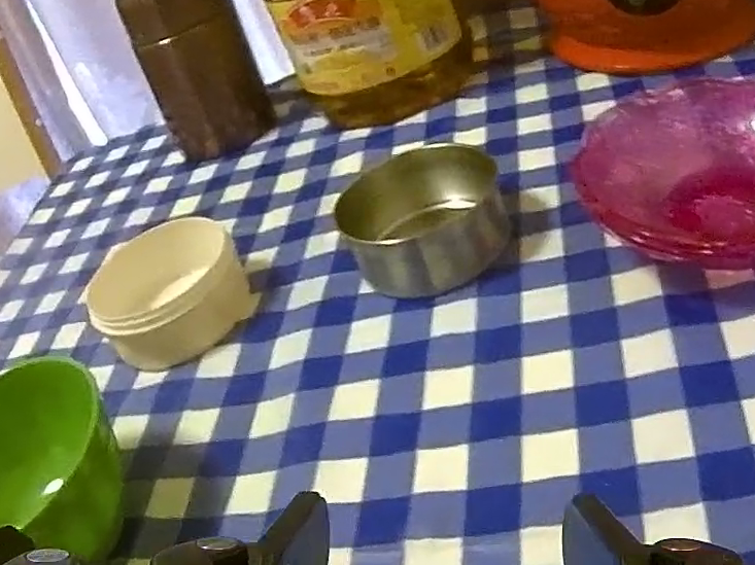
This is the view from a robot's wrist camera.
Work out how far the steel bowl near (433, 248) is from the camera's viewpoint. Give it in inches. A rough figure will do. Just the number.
18
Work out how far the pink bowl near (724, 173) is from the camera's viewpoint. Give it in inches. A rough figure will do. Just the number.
19
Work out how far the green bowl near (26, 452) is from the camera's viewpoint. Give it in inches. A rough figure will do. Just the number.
17
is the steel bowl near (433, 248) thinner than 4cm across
No.
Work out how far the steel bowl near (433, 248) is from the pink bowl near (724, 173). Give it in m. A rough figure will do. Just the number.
0.20
